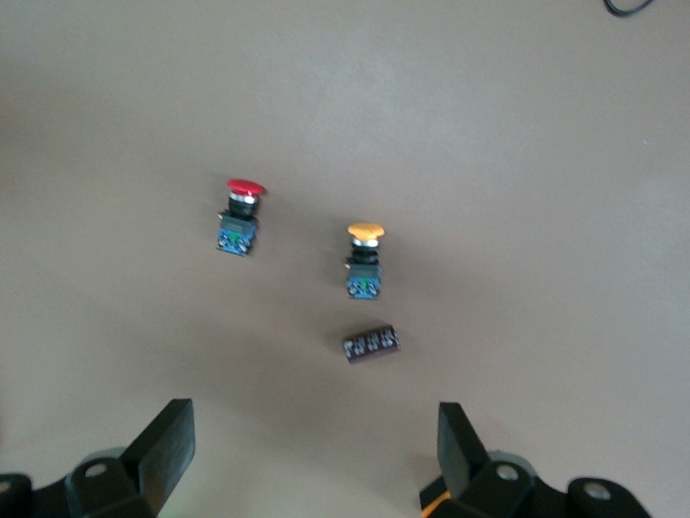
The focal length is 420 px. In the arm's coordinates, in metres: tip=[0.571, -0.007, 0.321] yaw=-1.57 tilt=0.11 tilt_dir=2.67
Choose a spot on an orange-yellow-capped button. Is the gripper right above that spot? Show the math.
Orange-yellow-capped button: at (362, 231)
Spot straight below the gripper: (349, 253)
Error right in the image ≈ 0.016 m
Error up in the image ≈ 0.029 m
Image right, in the arm's axes = (cos(yaw), sin(yaw)) = (cos(-1.57), sin(-1.57)) = (0.001, -1.000)
Image up, in the arm's axes = (-sin(yaw), cos(yaw)) = (1.000, 0.001)
Move = error right · image right + error up · image up = 0.016 · (0.001, -1.000) + 0.029 · (1.000, 0.001) = (0.029, -0.016) m
Goal = tip + move = (0.571, -0.007) + (0.029, -0.016) = (0.600, -0.023) m
Distance to move = √(0.029² + (-0.016)²) = 0.033 m
Lined up (within 0.02 m)? 0.033 ≥ 0.02, so no
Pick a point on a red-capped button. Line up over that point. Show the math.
Red-capped button: at (243, 188)
Spot straight below the gripper: (349, 253)
Error right in the image ≈ -0.110 m
Error up in the image ≈ 0.076 m
Image right, in the arm's axes = (cos(yaw), sin(yaw)) = (cos(-1.57), sin(-1.57)) = (0.001, -1.000)
Image up, in the arm's axes = (-sin(yaw), cos(yaw)) = (1.000, 0.001)
Move = error right · image right + error up · image up = -0.110 · (0.001, -1.000) + 0.076 · (1.000, 0.001) = (0.076, 0.110) m
Goal = tip + move = (0.571, -0.007) + (0.076, 0.110) = (0.647, 0.103) m
Distance to move = √(0.076² + 0.110²) = 0.134 m
Lined up before moving (within 0.02 m)? 0.134 ≥ 0.02, so no
